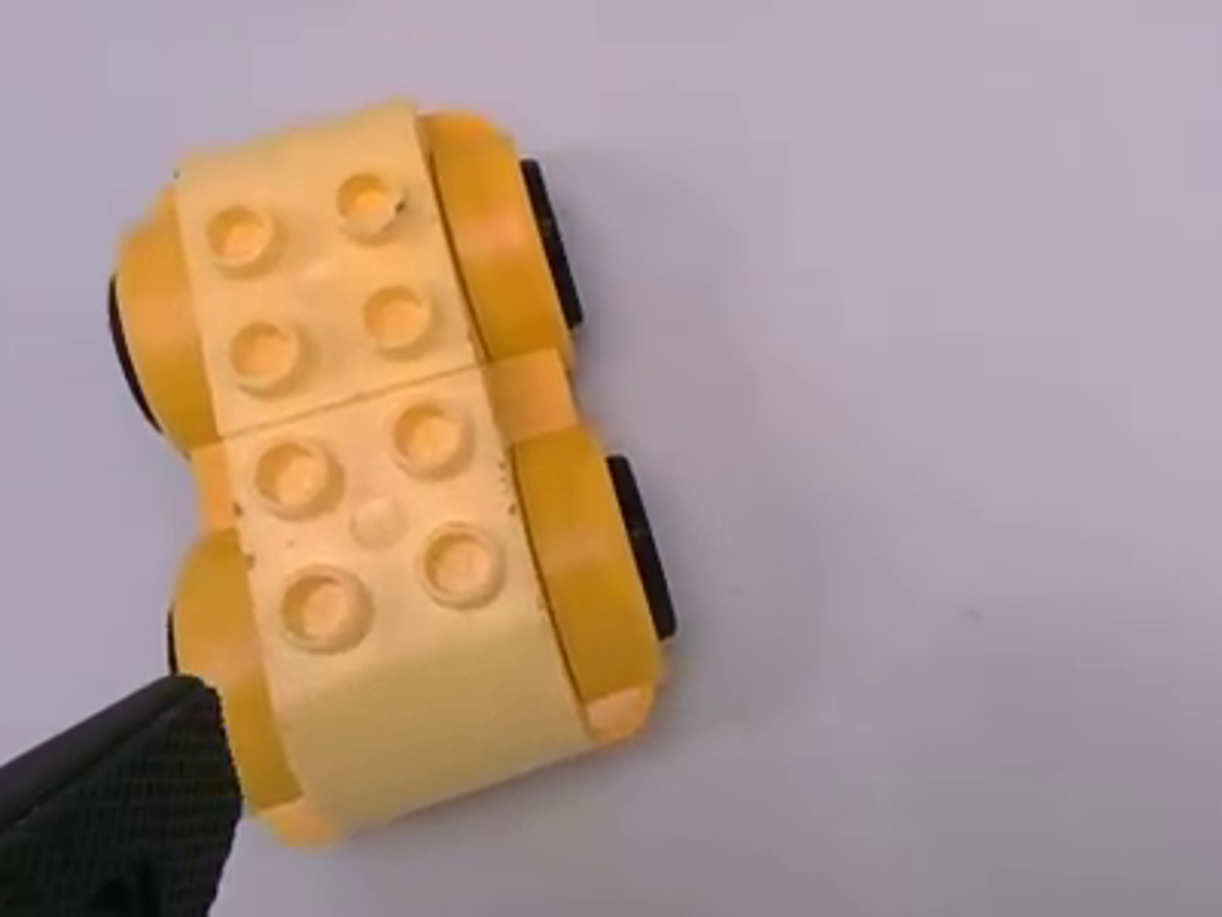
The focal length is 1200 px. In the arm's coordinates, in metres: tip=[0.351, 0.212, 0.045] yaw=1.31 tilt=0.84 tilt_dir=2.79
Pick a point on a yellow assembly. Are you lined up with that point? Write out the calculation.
Yellow assembly: pixel (428, 613)
Going straight down, the gripper lands at: (745, 760)
Error right in the image ≈ -0.039 m
Error up in the image ≈ 0.015 m
Image right, in the arm's axes = (cos(yaw), sin(yaw)) = (cos(1.31), sin(1.31)) = (0.258, 0.966)
Image up, in the arm's axes = (-sin(yaw), cos(yaw)) = (-0.966, 0.258)
Move = error right · image right + error up · image up = -0.039 · (0.258, 0.966) + 0.015 · (-0.966, 0.258) = (-0.025, -0.034) m
Goal = tip + move = (0.351, 0.212) + (-0.025, -0.034) = (0.326, 0.178) m
Distance to move = √((-0.025)² + (-0.034)²) = 0.042 m
Lined up (within 0.02 m)? 0.042 ≥ 0.02, so no
